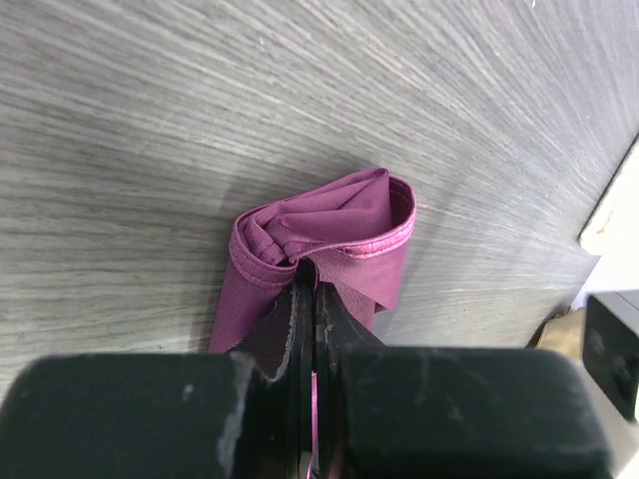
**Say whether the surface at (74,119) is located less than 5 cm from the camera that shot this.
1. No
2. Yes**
1. No

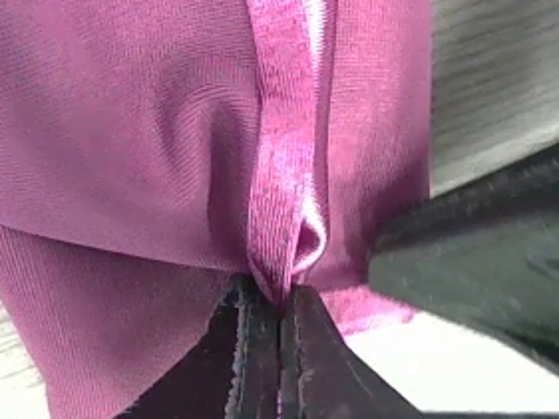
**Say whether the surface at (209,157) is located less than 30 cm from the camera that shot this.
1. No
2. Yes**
2. Yes

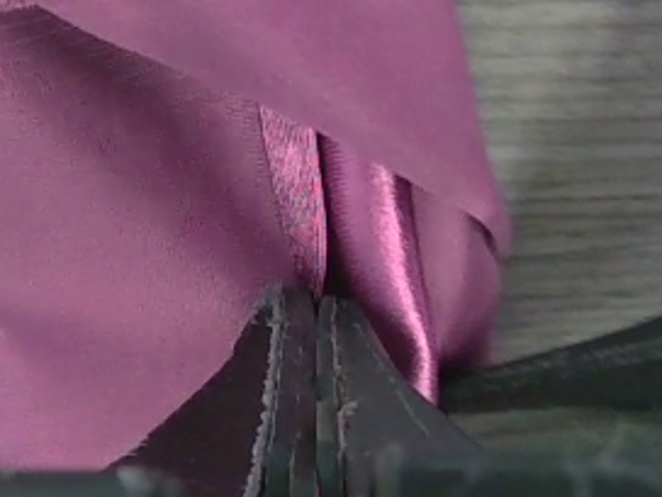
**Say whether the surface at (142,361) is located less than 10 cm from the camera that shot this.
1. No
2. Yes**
1. No

